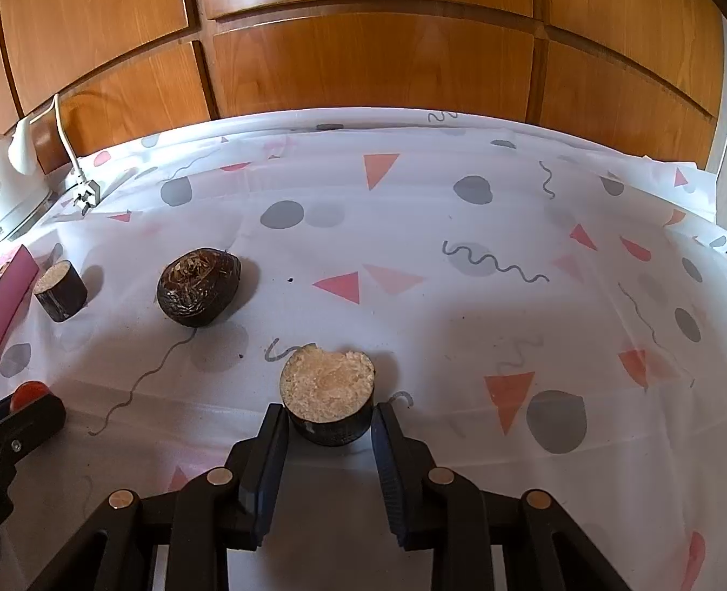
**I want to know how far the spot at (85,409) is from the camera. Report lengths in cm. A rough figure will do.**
11 centimeters

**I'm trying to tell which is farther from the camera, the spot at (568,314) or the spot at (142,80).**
the spot at (142,80)

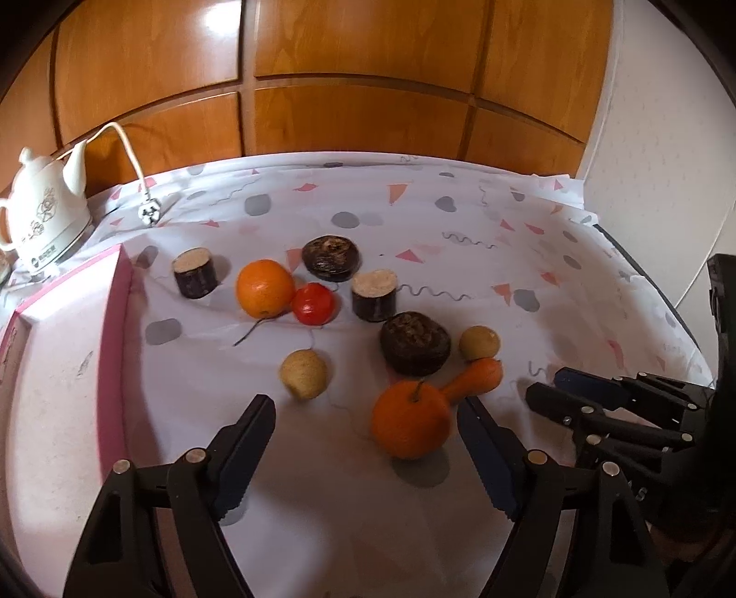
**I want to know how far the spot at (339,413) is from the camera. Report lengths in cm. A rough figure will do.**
15 centimeters

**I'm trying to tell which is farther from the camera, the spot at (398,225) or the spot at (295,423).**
the spot at (398,225)

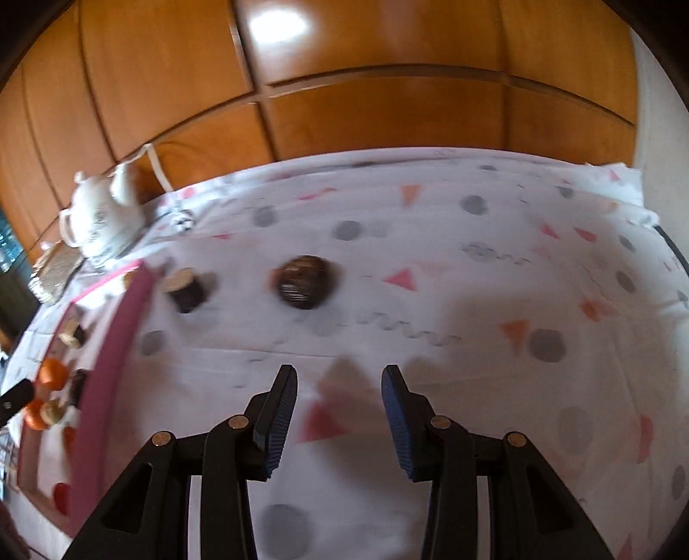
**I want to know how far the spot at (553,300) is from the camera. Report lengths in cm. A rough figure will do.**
16 centimeters

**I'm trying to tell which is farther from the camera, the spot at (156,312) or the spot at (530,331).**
the spot at (156,312)

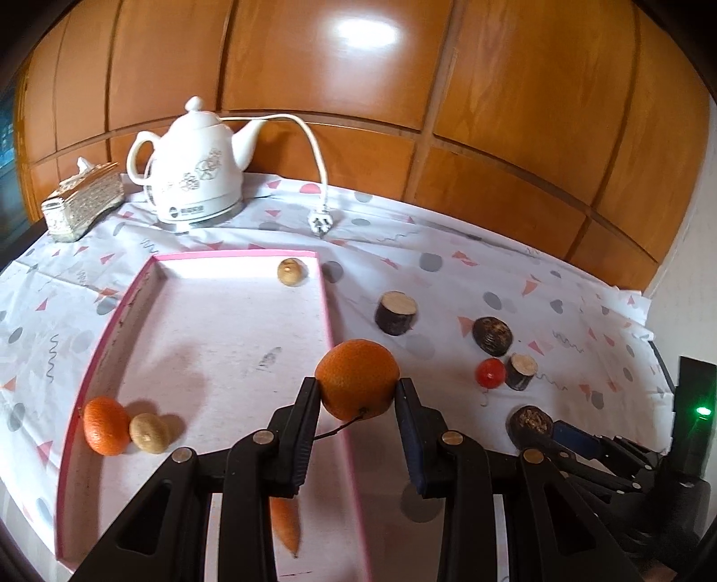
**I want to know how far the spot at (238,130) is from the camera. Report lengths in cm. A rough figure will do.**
39 centimeters

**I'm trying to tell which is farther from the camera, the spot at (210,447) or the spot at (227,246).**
the spot at (227,246)

